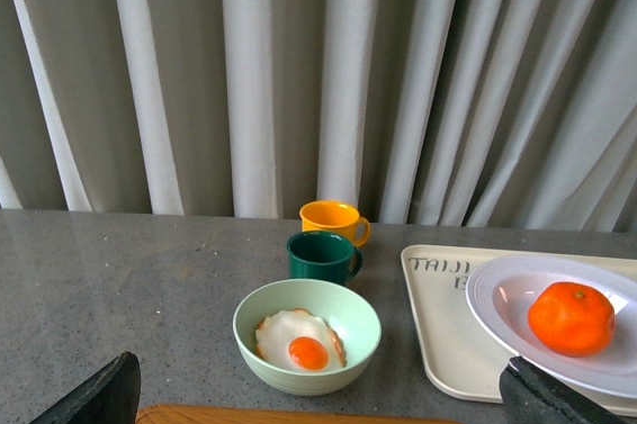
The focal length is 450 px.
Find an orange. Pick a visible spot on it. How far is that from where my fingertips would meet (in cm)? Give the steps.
Where the fingertips would meet: pixel (315, 368), depth: about 10.2 cm
Orange: pixel (571, 317), depth: about 41.2 cm
Ahead = object depth - fingertip depth = 41.2 - 10.2 = 31.0 cm
Right of the fingertips: about 26.4 cm
Down from the fingertips: about 1.9 cm
Distance = sqrt(ahead^2 + right^2 + down^2) = sqrt(31.0^2 + 26.4^2 + 1.9^2) = 40.8 cm
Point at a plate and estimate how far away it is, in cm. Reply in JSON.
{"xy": [503, 287], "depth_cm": 52.3}
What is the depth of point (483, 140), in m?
0.588
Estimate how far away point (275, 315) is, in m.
0.438
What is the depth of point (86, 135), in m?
0.633
